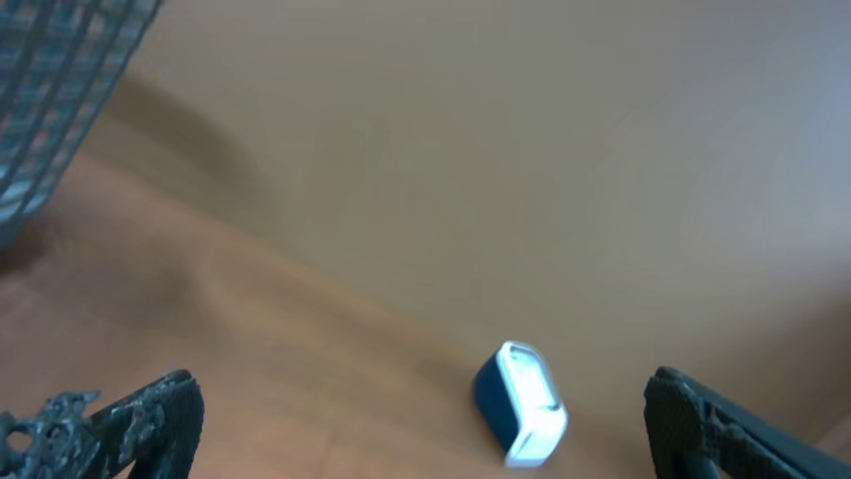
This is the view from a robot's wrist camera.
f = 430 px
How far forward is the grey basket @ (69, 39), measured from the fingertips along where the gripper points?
8.2 inches
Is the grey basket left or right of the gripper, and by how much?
Left by 8.3 inches
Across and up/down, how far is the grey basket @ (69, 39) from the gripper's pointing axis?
Left by 8.3 inches, up by 2.7 inches
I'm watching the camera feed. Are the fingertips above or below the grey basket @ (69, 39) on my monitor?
Below
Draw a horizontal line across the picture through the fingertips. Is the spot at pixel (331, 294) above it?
Yes
